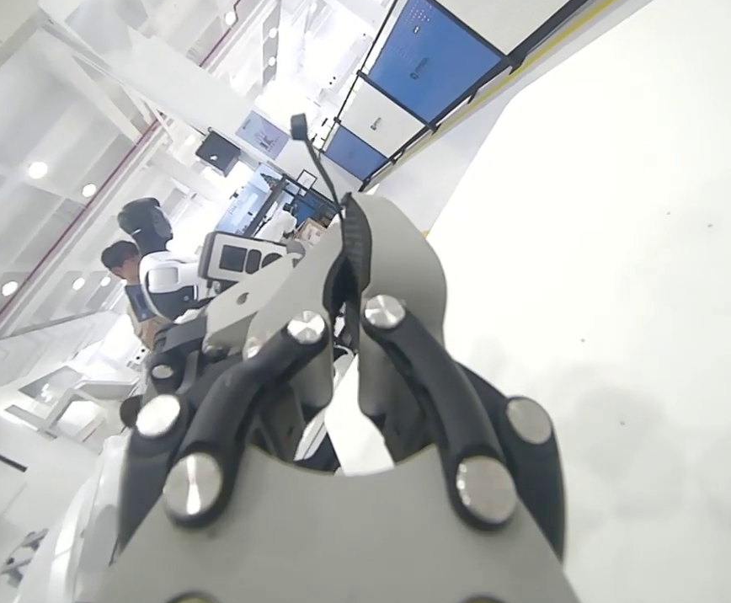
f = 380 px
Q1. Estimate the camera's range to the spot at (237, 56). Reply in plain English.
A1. 4.7 meters, roughly.

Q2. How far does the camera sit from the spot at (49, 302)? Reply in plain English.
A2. The spot at (49, 302) sits about 5.1 meters away.

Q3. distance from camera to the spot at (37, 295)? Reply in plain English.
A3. It's about 4.7 meters away.

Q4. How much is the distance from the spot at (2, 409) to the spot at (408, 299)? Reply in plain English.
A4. About 6.5 meters apart.

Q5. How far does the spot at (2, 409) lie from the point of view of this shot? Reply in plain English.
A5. Depth: 4.9 meters.

